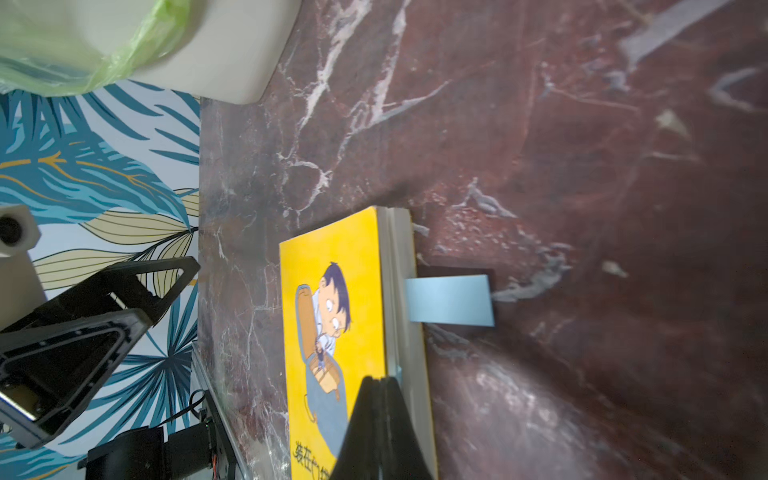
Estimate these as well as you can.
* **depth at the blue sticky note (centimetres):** 11.9
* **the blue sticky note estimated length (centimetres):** 4.0
